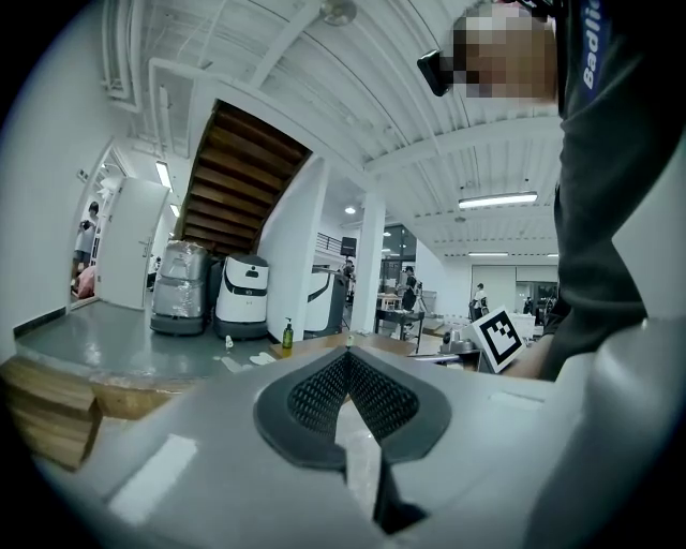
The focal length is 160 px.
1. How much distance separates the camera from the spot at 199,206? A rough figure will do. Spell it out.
six feet
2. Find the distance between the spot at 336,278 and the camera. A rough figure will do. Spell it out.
seven feet
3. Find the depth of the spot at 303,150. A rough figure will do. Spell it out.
six feet
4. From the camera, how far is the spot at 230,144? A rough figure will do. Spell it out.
four feet
